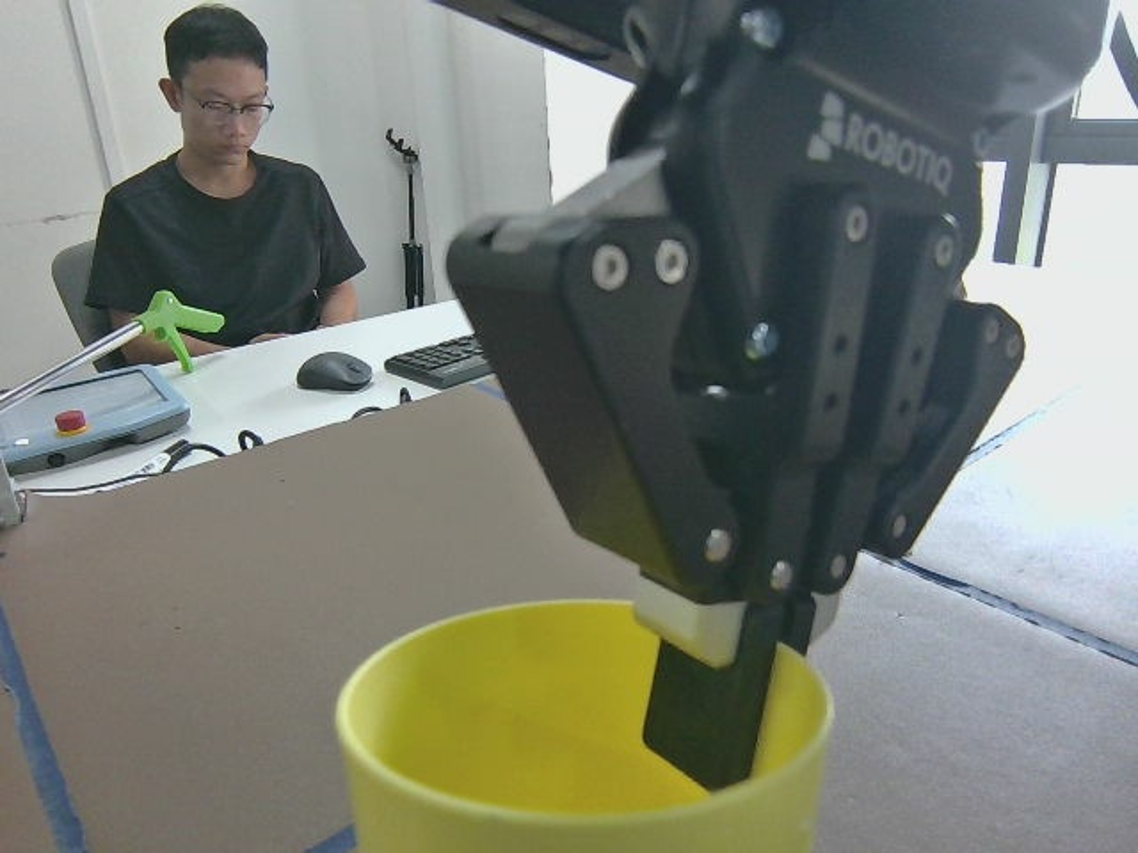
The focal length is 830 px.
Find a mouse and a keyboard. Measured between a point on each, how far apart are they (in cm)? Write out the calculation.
Mouse: at (329, 372), depth ≈ 109.1 cm
Keyboard: at (440, 365), depth ≈ 111.0 cm
Gap in the image plane ≈ 14.3 cm
Depth gap = 111.0 − 109.1 = 1.9 cm
Total distance = √(gap in the image plane² + depth gap²) = √(14.3² + 1.9²) = 14.4 cm
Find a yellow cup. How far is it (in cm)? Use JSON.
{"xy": [488, 727], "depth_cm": 15.9}
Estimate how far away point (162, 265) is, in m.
1.577
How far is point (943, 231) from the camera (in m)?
0.141
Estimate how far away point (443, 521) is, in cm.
53.4
